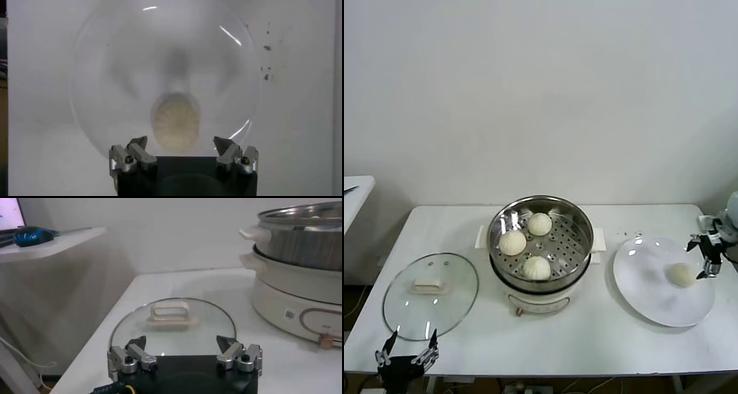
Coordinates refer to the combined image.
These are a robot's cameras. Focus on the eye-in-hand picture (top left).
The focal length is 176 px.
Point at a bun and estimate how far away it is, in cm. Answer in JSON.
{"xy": [175, 122], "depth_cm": 30.3}
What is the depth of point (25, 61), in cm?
27.4
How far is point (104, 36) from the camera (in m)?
0.275
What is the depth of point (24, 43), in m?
0.273
